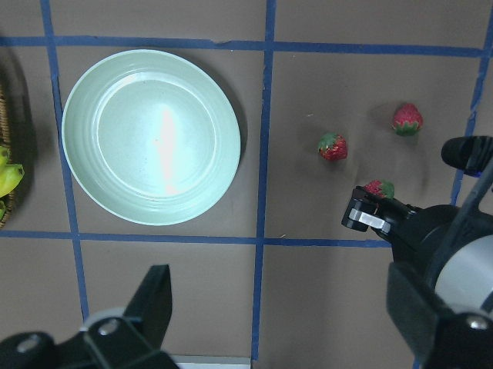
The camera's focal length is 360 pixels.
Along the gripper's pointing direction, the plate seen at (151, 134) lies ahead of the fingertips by twenty-seven centimetres.
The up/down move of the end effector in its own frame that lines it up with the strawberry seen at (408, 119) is six centimetres up.
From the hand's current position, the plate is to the left.
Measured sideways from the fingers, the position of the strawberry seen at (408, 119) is fifteen centimetres right.
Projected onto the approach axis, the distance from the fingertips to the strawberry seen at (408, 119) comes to twenty-five centimetres.
